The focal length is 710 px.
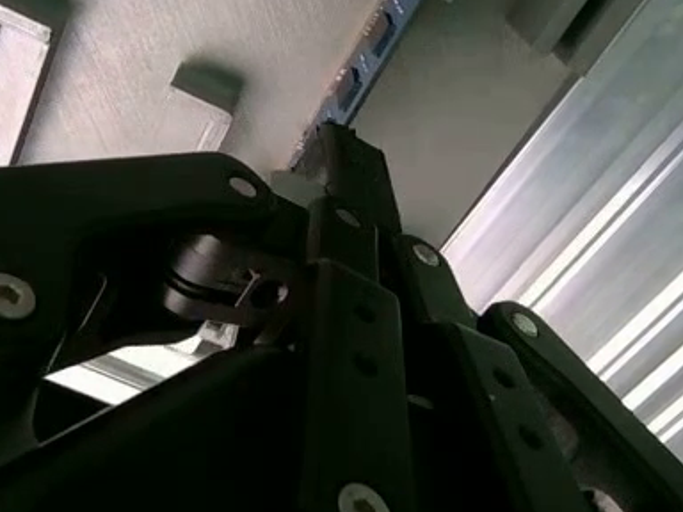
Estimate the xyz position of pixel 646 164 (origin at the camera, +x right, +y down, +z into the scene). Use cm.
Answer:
(8.7, -2.6, 20.6)

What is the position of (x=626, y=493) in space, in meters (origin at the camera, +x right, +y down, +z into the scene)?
(0.041, 0.034, 0.105)

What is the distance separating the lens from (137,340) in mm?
110

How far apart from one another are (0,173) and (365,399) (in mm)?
55

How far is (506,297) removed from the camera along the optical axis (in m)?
0.231

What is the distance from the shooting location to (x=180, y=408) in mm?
77

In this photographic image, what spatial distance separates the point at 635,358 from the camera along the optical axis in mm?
249

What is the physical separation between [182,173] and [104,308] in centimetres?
2.4

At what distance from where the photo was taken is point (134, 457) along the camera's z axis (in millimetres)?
69

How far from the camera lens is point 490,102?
188 millimetres

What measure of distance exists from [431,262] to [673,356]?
15.5 cm

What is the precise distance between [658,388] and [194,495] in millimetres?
228

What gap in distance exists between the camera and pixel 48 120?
7.20 inches

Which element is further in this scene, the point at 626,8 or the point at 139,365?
the point at 139,365

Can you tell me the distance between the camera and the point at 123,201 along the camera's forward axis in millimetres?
97

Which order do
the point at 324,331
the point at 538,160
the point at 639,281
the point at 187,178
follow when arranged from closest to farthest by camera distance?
the point at 324,331
the point at 187,178
the point at 538,160
the point at 639,281

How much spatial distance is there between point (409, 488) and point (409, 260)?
0.058m

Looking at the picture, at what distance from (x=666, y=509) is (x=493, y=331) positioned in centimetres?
3.8

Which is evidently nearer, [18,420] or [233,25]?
[18,420]

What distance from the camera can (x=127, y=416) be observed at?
2.89 inches

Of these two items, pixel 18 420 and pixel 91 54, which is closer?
pixel 18 420

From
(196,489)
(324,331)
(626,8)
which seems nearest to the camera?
(196,489)

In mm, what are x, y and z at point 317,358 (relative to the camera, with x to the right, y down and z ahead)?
(-3, 12, 85)
